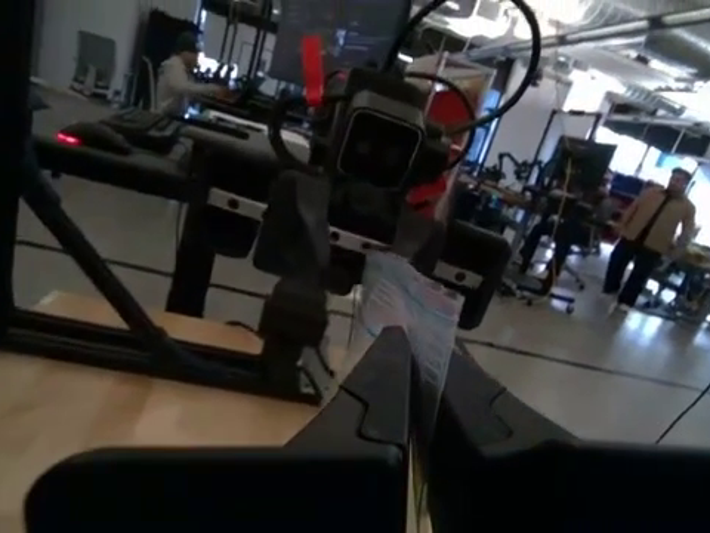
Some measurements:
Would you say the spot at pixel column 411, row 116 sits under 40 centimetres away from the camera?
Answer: Yes.
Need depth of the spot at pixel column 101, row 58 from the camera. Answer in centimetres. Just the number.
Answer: 510.6
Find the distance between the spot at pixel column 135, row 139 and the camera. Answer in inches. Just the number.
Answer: 38.7
